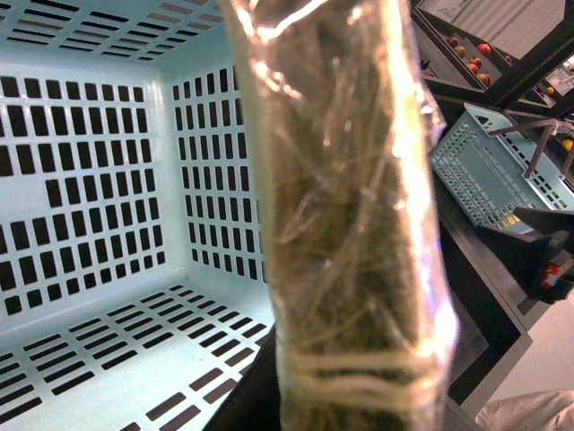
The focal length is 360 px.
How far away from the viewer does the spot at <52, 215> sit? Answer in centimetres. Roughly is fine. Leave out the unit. 27
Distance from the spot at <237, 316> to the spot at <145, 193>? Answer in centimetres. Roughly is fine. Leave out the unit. 14
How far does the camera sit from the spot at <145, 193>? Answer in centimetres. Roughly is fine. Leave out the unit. 32
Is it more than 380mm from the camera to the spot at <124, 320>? no
